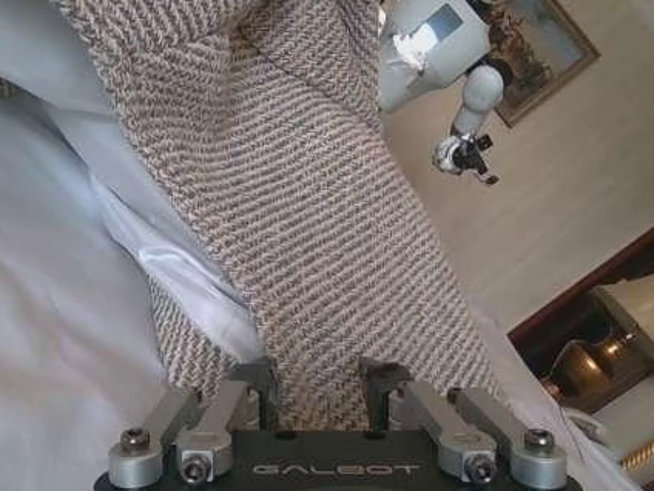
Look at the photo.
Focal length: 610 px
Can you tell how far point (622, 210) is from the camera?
Roughly 3.56 m.
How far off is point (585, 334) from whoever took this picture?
Roughly 3.55 m.
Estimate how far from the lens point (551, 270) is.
Roughly 3.64 m.
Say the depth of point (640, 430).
Roughly 2.25 m.
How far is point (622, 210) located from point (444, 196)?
Roughly 1.00 m.
